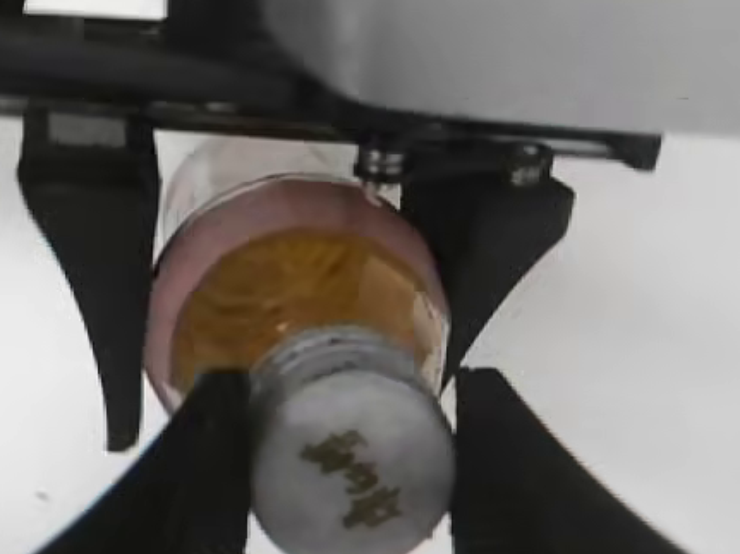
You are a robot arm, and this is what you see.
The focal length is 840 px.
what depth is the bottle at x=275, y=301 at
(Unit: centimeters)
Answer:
It's about 14.5 cm away.
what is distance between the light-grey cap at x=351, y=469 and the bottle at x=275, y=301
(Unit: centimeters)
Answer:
Around 4.5 cm, point to point.
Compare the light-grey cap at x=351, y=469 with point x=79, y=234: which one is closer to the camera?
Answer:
Going with the light-grey cap at x=351, y=469.
